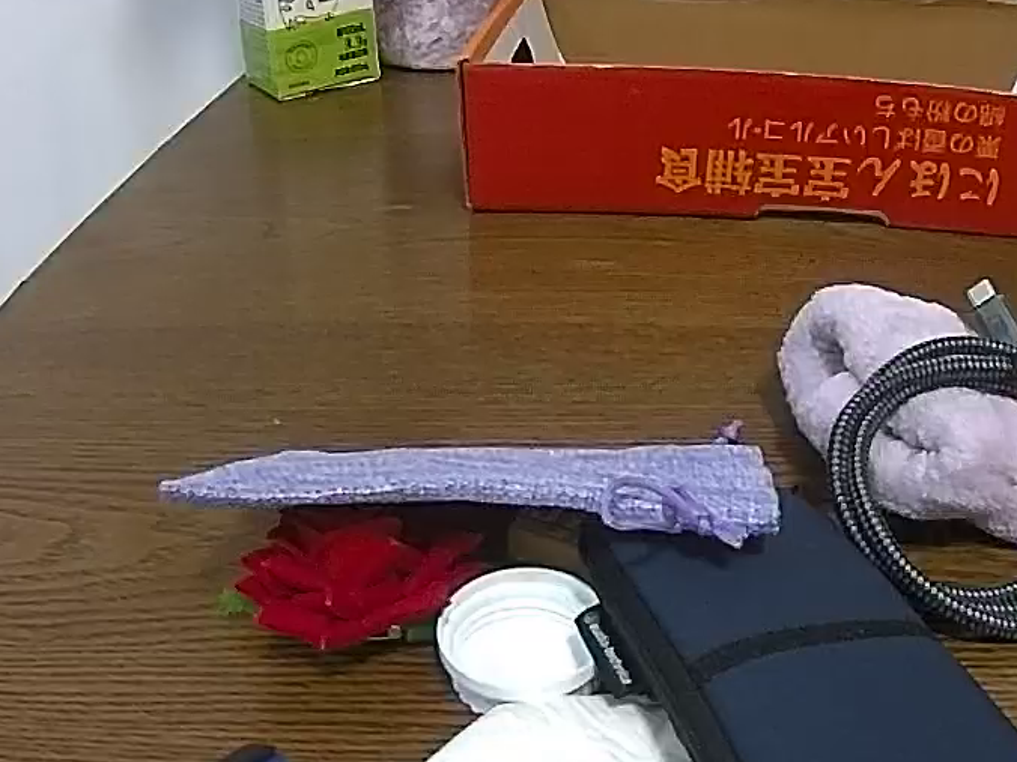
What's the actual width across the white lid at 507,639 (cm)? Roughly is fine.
3 cm
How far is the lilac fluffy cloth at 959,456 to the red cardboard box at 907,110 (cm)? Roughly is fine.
23 cm
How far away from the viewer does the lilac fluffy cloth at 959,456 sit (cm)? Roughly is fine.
29 cm
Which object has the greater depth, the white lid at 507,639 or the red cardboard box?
The red cardboard box
